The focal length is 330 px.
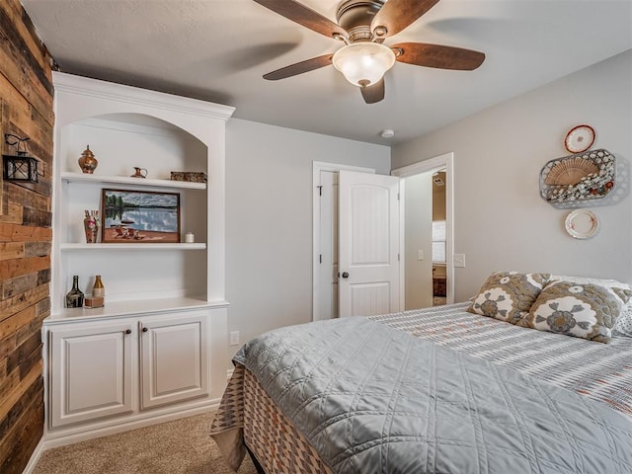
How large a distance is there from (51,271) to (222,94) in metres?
1.71

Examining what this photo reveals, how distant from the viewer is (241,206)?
3.12 meters

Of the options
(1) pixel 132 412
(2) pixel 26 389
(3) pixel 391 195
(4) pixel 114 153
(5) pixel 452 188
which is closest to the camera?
(2) pixel 26 389

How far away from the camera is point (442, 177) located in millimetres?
5824

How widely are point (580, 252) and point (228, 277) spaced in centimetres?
273

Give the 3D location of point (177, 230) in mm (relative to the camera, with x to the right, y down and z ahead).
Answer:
(-1177, -54, 2795)

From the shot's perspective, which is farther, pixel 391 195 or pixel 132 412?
pixel 391 195

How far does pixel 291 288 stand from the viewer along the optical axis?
3348 mm

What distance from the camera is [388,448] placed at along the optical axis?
85 centimetres

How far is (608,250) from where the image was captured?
6.75 ft

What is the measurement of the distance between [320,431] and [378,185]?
297 cm

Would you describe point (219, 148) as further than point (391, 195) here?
No

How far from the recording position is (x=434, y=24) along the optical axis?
1.74 metres

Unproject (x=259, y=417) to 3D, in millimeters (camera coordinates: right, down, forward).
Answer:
(-271, 860, 1572)

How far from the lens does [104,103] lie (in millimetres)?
2248

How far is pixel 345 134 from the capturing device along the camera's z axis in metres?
3.55

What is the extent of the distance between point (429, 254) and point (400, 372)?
3326 millimetres

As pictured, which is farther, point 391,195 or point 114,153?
point 391,195

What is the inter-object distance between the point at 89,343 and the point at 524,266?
3120 millimetres

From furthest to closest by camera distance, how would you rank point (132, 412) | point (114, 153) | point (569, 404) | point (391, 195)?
1. point (391, 195)
2. point (114, 153)
3. point (132, 412)
4. point (569, 404)

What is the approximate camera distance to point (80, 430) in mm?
2102

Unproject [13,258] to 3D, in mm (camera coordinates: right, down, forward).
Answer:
(-1414, 99, 1539)

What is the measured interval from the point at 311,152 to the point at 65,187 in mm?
2149
